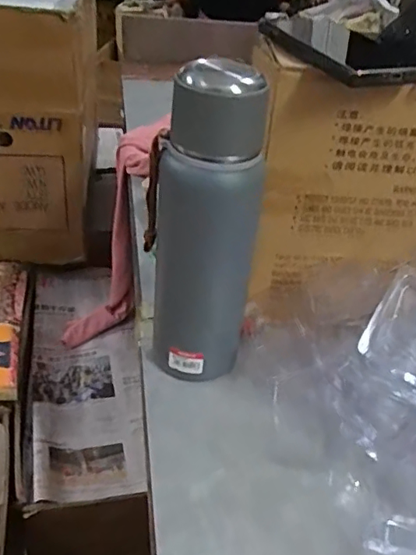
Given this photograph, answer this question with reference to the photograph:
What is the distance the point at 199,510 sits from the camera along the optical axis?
1.388 feet

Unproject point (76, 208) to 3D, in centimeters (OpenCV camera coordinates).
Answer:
(-26.9, -14.2, 114.4)

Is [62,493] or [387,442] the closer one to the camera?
[387,442]

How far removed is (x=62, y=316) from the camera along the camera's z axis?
1144mm

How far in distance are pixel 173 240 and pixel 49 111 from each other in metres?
0.721

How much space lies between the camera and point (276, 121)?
46.8 cm

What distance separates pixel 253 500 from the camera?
0.437 meters

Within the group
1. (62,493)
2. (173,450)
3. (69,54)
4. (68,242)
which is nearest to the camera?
(173,450)

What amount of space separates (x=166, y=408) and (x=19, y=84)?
0.764m

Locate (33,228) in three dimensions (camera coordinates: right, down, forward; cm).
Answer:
(-36.1, -10.1, 115.4)

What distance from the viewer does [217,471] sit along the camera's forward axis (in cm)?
45.2

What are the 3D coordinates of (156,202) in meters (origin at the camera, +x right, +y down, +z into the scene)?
(-0.043, -0.063, 0.465)

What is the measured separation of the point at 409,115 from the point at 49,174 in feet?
2.569

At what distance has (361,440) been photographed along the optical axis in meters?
0.461

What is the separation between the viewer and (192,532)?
1.335 feet

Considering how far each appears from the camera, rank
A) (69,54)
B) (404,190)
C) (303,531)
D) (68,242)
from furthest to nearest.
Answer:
(68,242) > (69,54) > (404,190) > (303,531)

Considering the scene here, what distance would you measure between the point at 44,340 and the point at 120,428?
0.269 metres

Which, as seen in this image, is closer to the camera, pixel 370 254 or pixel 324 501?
pixel 324 501

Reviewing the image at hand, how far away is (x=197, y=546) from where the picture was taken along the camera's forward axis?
39.9 cm

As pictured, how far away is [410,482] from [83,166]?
2.771 ft

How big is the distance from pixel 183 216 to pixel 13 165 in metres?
0.731

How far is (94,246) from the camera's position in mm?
1213

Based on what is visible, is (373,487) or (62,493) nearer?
(373,487)
